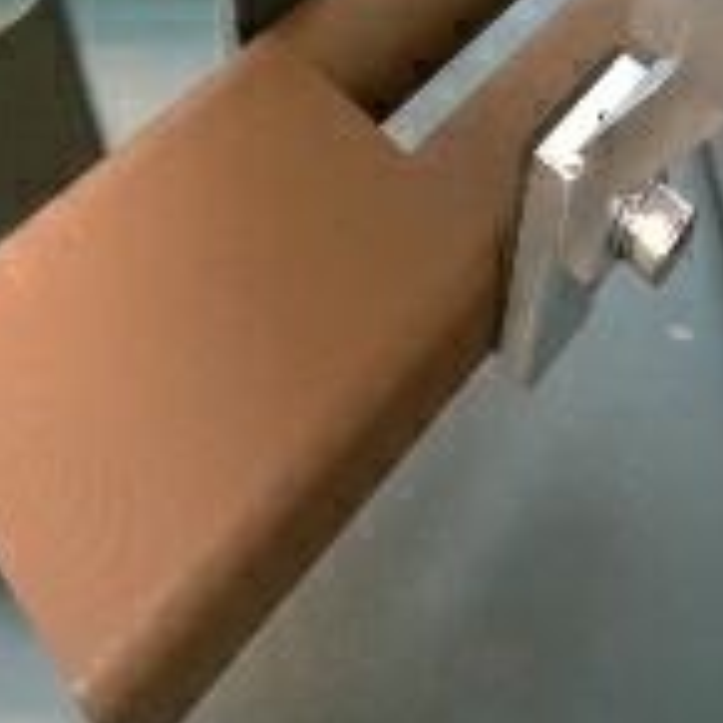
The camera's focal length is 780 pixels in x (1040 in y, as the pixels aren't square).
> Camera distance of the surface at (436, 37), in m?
0.161 meters.
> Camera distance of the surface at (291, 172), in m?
0.131 meters.
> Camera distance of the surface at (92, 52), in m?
0.316 meters.
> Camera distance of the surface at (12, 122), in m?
0.242 meters.
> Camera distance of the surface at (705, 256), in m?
0.260 meters.
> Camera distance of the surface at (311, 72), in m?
0.141 meters.
